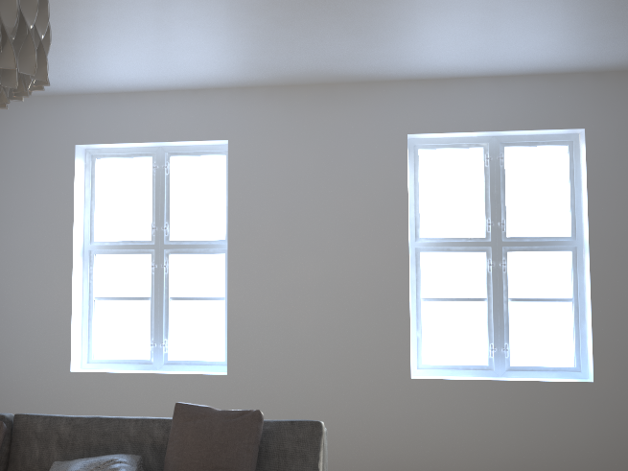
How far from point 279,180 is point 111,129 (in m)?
1.36

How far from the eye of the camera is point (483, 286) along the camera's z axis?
6184 millimetres

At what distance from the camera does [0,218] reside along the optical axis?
254 inches

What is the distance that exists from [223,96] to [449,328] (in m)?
2.36

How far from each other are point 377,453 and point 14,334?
9.32ft

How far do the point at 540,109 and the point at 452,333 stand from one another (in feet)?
5.56

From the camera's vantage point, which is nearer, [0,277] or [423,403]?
[423,403]

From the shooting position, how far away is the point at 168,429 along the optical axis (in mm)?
3869

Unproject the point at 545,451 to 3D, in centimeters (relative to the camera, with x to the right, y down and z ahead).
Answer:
(154, 144, 583)

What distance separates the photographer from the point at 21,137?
647cm

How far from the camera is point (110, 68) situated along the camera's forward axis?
5626mm

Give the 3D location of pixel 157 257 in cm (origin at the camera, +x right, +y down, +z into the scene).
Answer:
(-120, 17, 648)

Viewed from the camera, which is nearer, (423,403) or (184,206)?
(423,403)

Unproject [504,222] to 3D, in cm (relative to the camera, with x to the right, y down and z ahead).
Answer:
(136, -10, 616)

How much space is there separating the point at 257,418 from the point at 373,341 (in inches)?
94.2

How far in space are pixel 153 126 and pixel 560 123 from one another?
293 cm

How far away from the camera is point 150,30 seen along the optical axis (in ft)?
15.7

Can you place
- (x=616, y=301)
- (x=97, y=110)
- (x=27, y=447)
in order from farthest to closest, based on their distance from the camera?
(x=97, y=110) > (x=616, y=301) > (x=27, y=447)

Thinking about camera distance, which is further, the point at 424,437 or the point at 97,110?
the point at 97,110

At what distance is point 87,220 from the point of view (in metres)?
6.57

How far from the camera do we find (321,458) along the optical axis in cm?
380

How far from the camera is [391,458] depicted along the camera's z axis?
5.96 meters

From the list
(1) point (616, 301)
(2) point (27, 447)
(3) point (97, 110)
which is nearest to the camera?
(2) point (27, 447)
